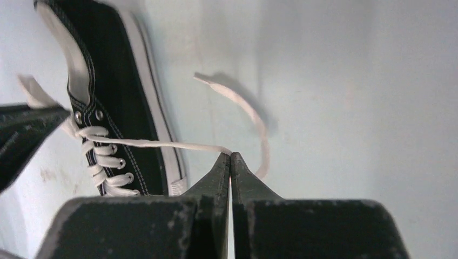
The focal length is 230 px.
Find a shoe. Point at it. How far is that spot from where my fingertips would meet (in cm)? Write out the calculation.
Where the fingertips would meet: pixel (229, 157), depth ≈ 14.9 cm
Shoe: pixel (118, 109), depth ≈ 20.5 cm
Ahead = object depth - fingertip depth = 20.5 - 14.9 = 5.6 cm
Right of the fingertips ≈ -9.9 cm
Down from the fingertips ≈ -3.6 cm
Straight-line distance = sqrt(ahead^2 + right^2 + down^2) = sqrt(5.6^2 + (-9.9)^2 + (-3.6)^2) = 11.9 cm
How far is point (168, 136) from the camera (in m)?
0.220
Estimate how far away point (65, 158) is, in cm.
31.0
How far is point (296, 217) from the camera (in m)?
0.032
